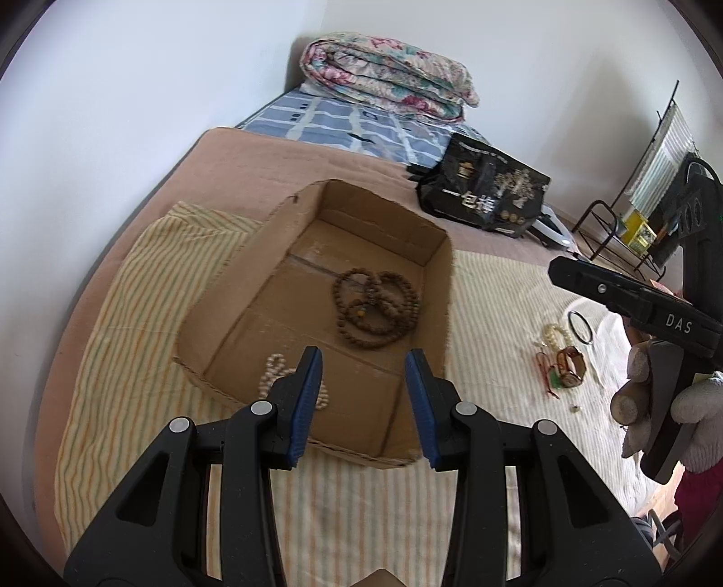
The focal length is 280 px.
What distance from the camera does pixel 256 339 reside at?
0.737 feet

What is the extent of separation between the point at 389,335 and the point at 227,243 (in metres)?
0.200

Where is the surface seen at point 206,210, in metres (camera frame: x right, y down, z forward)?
(-0.197, -0.104, 0.304)

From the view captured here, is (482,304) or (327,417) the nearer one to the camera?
(327,417)

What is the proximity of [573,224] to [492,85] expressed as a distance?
137.9 cm

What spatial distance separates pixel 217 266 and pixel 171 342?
94 millimetres

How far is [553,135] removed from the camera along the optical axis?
1.351 m

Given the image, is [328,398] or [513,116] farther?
[513,116]

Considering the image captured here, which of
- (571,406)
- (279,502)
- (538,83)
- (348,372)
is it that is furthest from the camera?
(538,83)

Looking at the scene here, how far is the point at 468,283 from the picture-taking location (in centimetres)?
36.1

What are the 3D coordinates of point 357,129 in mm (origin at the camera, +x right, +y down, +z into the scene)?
(-10, -459, 686)

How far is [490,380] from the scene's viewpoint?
27.0 cm

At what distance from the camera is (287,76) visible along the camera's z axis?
818 millimetres

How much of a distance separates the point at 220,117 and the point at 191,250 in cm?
41.3

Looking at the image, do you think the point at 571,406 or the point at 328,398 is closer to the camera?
the point at 328,398

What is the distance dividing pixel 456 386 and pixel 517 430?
20.3 cm

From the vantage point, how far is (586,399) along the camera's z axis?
11.25 inches

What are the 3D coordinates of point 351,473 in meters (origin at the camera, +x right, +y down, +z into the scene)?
(-0.008, 0.140, 0.184)

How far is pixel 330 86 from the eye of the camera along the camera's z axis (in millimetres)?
861

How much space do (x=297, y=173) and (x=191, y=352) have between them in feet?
1.156

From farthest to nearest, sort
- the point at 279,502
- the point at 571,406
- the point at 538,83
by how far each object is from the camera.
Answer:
the point at 538,83
the point at 571,406
the point at 279,502

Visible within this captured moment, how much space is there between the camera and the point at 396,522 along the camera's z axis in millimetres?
164

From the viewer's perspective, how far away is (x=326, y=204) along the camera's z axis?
1.093ft
